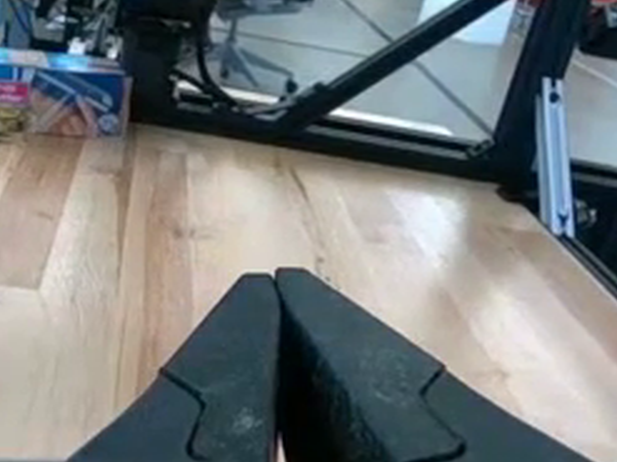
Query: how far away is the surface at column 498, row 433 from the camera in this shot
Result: 2.6 inches
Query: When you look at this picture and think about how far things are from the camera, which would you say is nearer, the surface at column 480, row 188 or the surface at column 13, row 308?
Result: The surface at column 13, row 308
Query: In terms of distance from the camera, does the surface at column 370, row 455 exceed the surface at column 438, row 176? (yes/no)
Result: No
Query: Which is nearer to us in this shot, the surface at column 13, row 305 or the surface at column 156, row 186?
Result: The surface at column 13, row 305
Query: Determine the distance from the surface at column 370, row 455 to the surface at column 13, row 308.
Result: 14.5 inches
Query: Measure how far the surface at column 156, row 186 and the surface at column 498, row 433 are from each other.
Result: 21.9 inches
